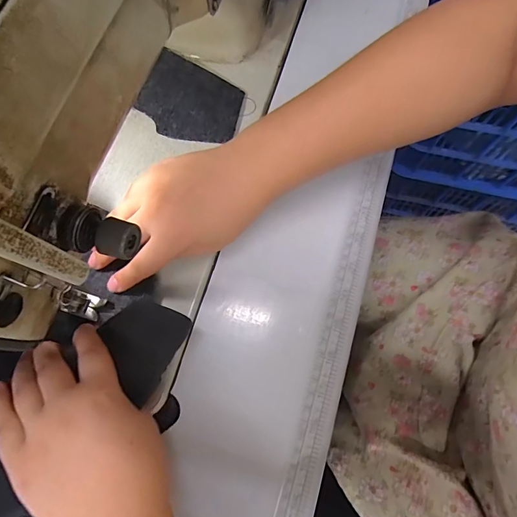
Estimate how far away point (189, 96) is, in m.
0.365
